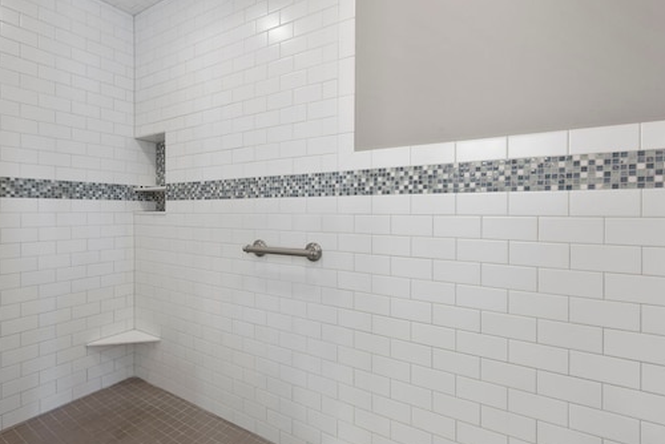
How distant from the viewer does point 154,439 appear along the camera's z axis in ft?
6.02

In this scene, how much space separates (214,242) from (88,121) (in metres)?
1.30

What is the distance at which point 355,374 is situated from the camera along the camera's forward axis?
1.55 metres

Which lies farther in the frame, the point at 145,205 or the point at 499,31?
the point at 145,205

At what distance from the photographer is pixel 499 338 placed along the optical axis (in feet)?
4.13

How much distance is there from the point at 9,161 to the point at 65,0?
1138 mm

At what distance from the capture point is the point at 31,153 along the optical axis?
193 centimetres

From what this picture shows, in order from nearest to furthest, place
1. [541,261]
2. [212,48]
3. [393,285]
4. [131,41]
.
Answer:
[541,261]
[393,285]
[212,48]
[131,41]

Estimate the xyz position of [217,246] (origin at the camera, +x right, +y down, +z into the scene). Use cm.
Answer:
(-72, 15, 201)

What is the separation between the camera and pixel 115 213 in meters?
2.36

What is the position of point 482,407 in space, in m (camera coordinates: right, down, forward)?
(0.56, 0.70, 1.29)

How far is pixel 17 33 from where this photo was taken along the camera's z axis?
184cm

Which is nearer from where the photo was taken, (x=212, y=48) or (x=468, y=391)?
(x=468, y=391)

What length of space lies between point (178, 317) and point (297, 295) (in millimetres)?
1040

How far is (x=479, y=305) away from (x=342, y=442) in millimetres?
951

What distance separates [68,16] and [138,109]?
0.68m

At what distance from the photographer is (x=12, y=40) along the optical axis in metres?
1.82

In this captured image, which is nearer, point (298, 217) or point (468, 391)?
point (468, 391)

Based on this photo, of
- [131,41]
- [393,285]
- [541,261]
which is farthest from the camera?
[131,41]

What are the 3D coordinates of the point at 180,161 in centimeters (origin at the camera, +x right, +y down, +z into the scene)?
(-105, -42, 218)

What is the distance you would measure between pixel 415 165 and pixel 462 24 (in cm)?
56

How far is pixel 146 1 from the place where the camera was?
7.37 feet

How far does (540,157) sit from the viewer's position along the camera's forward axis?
1181 mm
